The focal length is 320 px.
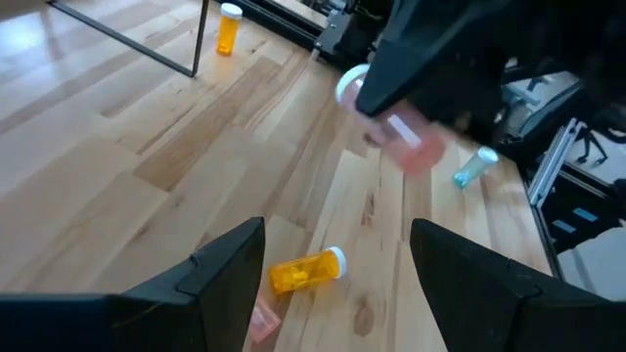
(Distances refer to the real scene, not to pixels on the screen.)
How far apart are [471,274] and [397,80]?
99 mm

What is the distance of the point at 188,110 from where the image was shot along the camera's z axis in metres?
0.351

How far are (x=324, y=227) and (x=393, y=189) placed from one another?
4.93 inches

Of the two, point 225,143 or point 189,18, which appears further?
point 189,18

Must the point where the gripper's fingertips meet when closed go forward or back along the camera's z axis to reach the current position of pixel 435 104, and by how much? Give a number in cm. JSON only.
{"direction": "forward", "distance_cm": 6.2}

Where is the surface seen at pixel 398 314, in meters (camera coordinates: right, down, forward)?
(0.076, 0.124, 0.288)

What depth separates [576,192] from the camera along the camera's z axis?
0.585m

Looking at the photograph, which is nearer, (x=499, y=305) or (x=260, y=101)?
(x=499, y=305)

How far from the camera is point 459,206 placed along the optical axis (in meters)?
0.430

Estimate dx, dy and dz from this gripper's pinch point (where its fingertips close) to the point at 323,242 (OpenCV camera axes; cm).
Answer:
(-0.2, 4.3, 19.7)

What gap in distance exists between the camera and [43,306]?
34 mm

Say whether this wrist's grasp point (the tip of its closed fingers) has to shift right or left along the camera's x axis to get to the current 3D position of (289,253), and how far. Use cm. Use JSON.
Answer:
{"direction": "left", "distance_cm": 3.3}

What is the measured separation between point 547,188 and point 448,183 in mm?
199

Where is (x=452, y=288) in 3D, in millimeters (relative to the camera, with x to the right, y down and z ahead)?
(35, 29, 81)

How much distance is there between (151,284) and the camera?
62 mm

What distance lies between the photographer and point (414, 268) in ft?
1.081

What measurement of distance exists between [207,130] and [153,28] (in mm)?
197

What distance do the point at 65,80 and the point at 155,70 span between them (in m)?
0.089

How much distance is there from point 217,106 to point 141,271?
0.210 m

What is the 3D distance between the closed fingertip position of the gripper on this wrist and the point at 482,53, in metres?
0.122

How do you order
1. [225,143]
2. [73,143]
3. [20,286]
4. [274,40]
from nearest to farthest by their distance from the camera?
[20,286], [73,143], [225,143], [274,40]

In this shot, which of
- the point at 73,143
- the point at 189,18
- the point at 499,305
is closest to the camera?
the point at 499,305

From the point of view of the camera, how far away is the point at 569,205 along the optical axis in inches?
23.75

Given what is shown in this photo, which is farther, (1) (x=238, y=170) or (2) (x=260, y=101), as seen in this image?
(2) (x=260, y=101)

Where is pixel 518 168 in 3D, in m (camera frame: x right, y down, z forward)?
(0.372, -0.018, 0.574)

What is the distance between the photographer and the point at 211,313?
2.44 inches

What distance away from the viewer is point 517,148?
1.868ft
